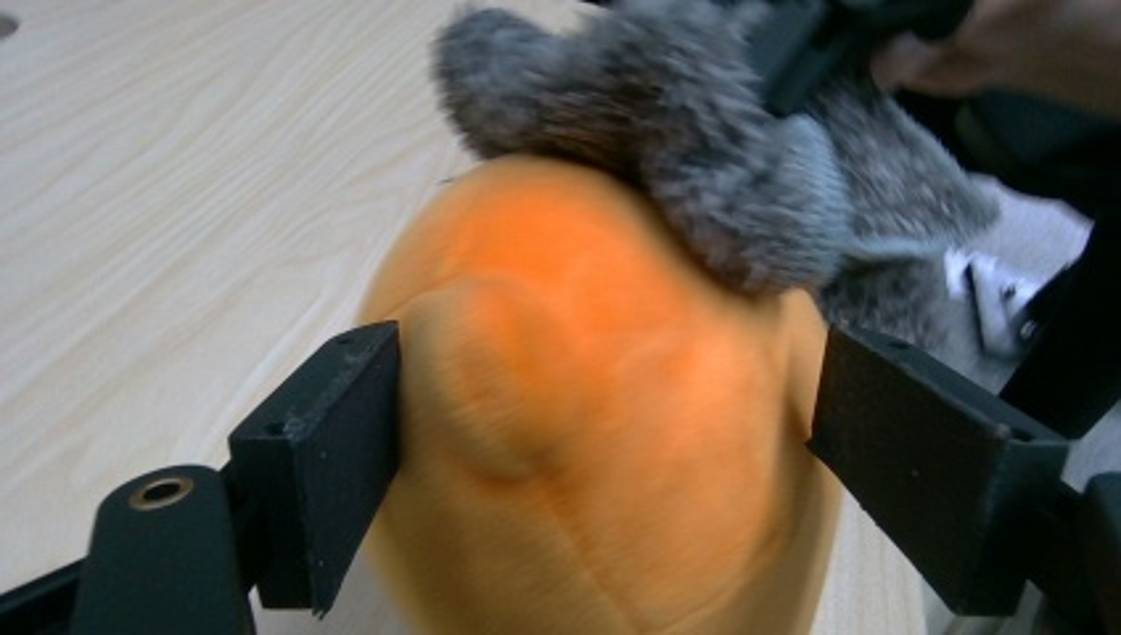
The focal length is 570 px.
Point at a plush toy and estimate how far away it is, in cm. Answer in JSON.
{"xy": [604, 284], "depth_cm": 9.9}
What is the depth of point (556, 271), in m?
0.100
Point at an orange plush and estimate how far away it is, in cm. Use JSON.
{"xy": [612, 496], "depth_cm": 9.4}
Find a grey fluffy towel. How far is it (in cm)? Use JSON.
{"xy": [818, 199], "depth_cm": 9.9}
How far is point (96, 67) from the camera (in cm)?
31.2
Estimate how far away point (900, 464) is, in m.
0.078
